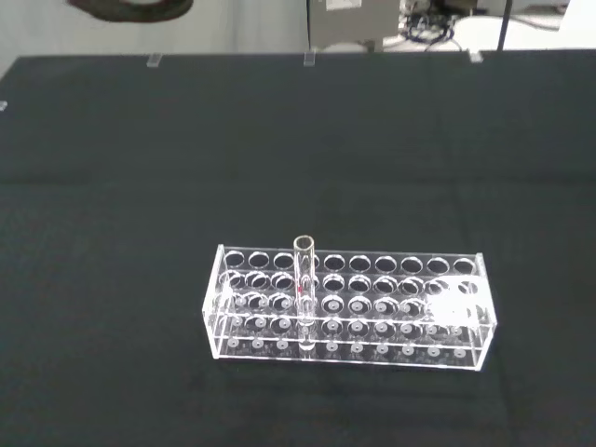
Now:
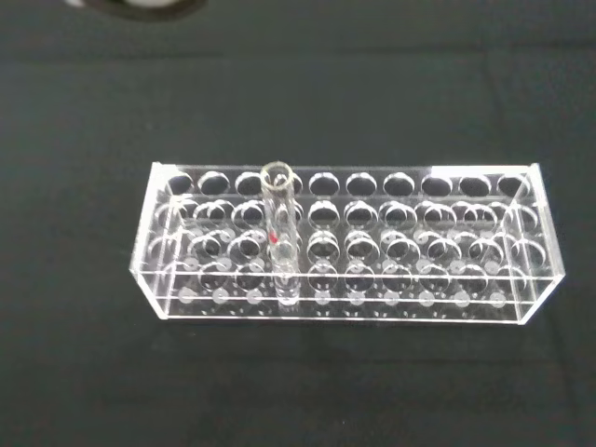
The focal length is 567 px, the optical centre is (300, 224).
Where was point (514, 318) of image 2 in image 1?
[472, 363]
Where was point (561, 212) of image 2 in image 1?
[509, 294]
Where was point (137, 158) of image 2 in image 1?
[199, 248]
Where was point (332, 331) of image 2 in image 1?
[338, 371]
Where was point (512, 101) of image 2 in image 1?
[475, 217]
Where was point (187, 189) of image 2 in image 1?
[240, 263]
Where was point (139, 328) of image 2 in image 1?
[197, 363]
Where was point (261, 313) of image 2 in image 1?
[286, 355]
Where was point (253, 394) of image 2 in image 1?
[279, 411]
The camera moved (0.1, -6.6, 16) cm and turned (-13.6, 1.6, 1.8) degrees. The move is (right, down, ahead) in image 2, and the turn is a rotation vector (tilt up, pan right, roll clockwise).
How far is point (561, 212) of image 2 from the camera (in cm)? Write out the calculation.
Match in image 1: (509, 294)
Lens distortion: small
Corrected for the turn = (509, 294) rotated by (13.6, -1.6, -1.8) degrees = (491, 152)
Disparity in x = 491 - 561 = -70 px
Pixels from centre = 491 - 300 = 191 px
Depth = (focal length * move right - pixels from centre * move ahead) / disparity = (567 * 0.1 - 191 * 16) / (-70) = (56.7 - 3056) / (-70) = -2999.3 / (-70) = 42.8 cm
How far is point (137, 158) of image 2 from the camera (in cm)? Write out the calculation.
Match in image 1: (199, 248)
Lens distortion: small
Corrected for the turn = (199, 248) rotated by (13.6, -1.6, -1.8) degrees = (179, 115)
Disparity in y = 115 - 158 = -43 px
Pixels from centre = 115 - 224 = -109 px
Depth = (focal length * move down - pixels from centre * move ahead) / disparity = (567 * (-6.6) - (-109) * 16) / (-43) = (-3742.2 - (-1744)) / (-43) = -1998.2 / (-43) = 46.5 cm
